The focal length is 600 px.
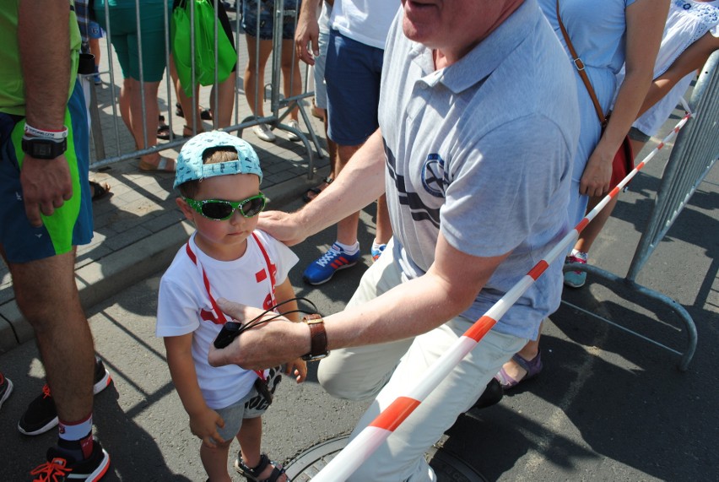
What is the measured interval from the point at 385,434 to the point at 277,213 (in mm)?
1118

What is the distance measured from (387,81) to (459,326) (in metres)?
0.90

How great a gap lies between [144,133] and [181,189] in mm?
2971

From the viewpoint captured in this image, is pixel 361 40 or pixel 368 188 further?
pixel 361 40

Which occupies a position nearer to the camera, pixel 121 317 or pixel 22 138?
pixel 22 138

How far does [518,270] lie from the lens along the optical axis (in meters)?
2.01

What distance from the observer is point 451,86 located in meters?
1.72

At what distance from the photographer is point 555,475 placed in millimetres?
2764

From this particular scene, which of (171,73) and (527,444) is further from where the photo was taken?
(171,73)

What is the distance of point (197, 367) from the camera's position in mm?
2033

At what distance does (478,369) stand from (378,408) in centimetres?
36

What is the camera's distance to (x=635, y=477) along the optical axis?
9.21 feet

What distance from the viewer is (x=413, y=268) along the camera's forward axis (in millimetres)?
2223

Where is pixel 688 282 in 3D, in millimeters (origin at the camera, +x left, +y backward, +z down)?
(-2559, -4648, 322)

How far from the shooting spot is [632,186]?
6.53 metres

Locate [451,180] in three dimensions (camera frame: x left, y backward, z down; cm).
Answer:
(-27, -174, -18)

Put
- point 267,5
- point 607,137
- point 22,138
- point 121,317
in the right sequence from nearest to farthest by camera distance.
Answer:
point 22,138 < point 607,137 < point 121,317 < point 267,5

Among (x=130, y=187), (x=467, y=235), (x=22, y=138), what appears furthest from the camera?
(x=130, y=187)

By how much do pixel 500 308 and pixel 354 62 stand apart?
2.40 meters

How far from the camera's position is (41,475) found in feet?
7.65

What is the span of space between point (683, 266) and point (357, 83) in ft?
10.2

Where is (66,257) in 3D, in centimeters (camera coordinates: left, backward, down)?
(113, -230, 6)

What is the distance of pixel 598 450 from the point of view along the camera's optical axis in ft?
9.63
